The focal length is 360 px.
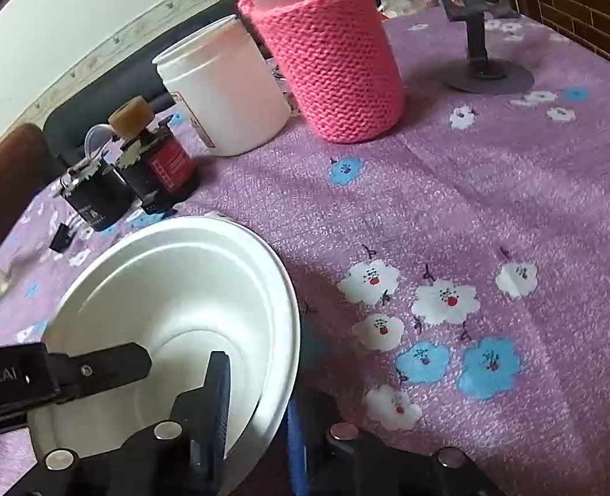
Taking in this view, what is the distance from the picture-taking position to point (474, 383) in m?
0.111

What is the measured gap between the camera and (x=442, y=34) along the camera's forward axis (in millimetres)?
322

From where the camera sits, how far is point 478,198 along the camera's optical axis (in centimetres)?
16.4

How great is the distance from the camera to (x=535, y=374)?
0.341ft

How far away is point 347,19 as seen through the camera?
173mm

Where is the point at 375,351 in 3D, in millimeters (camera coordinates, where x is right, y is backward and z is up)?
(29, -135, -40)

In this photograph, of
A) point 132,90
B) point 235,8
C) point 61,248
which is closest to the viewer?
point 61,248

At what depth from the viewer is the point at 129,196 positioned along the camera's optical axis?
0.323 m

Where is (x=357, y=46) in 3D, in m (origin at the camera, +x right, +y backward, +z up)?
(0.035, -0.186, 0.119)

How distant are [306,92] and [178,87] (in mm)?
107

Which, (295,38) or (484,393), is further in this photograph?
(295,38)

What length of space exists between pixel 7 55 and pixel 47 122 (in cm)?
50.1

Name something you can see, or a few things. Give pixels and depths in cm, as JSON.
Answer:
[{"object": "grey phone stand", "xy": [479, 44], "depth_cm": 23.8}]

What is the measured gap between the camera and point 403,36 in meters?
0.352

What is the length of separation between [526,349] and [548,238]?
0.055 m

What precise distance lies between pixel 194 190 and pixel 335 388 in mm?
211

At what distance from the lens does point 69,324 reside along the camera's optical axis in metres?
0.146

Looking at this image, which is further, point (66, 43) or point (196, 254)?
point (66, 43)
